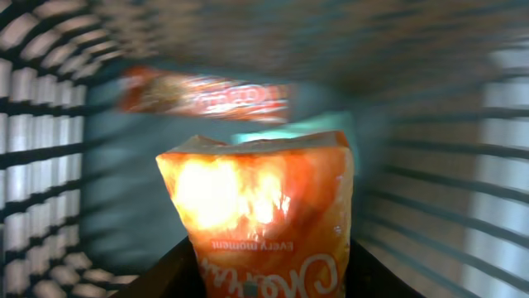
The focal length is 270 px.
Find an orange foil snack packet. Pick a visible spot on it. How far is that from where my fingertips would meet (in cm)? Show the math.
Where the fingertips would meet: pixel (263, 244), depth ≈ 9.5 cm
Orange foil snack packet: pixel (166, 92), depth ≈ 28.5 cm
Forward = object depth − fingertip depth = 28.5 − 9.5 = 19.0 cm
Right of the fingertips ≈ -10.5 cm
Down from the fingertips ≈ -9.4 cm
Total distance = √(forward² + right² + down²) = √(19.0² + (-10.5)² + (-9.4)²) = 23.7 cm
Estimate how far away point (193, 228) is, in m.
0.07
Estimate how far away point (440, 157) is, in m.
0.29
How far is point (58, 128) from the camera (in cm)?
23.4
